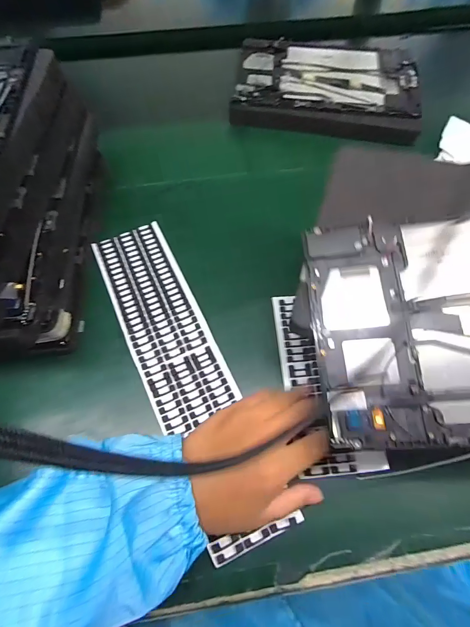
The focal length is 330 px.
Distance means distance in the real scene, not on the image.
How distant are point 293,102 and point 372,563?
484 millimetres

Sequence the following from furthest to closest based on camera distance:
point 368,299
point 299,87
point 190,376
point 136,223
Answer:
point 299,87, point 136,223, point 190,376, point 368,299

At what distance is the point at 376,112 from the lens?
415 millimetres

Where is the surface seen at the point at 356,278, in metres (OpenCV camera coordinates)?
(0.084, -0.024, 0.228)

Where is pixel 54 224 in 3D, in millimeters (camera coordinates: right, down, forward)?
(-146, -72, 267)

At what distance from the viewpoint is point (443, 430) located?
19.4 centimetres

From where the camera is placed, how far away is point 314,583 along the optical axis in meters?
0.224

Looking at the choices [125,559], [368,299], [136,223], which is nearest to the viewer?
[125,559]

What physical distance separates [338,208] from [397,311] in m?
0.088

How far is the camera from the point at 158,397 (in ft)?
0.906

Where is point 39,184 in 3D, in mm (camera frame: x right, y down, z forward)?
(-154, -102, 260)

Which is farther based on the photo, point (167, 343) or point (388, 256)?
point (167, 343)

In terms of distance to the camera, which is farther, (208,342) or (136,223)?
(136,223)

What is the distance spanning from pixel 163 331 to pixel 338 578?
225 millimetres

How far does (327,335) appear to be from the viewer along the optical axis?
21.9 cm

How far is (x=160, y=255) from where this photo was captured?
33.8 cm

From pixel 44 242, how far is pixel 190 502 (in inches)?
8.66

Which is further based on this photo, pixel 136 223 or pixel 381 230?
pixel 136 223

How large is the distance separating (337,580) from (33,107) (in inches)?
16.12

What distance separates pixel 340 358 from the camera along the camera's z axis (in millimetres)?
213

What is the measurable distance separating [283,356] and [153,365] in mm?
115

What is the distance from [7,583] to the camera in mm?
167

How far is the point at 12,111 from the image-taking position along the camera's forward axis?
24.1cm
